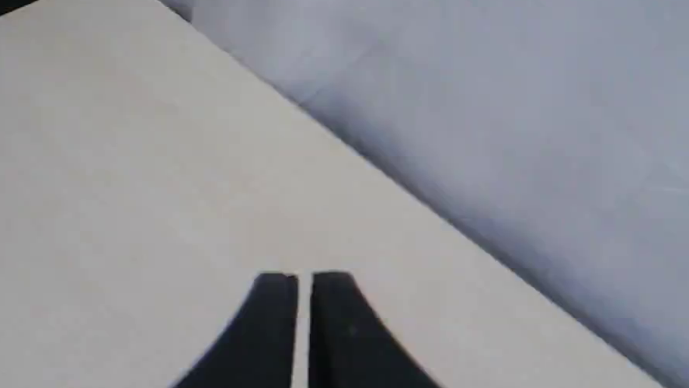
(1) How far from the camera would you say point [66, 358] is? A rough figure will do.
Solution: 58 cm
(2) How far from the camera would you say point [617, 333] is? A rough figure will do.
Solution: 75 cm
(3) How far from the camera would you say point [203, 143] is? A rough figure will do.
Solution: 77 cm
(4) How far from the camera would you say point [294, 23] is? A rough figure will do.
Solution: 81 cm
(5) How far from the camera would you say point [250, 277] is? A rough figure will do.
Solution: 68 cm
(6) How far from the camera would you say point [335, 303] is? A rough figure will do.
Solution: 10 cm
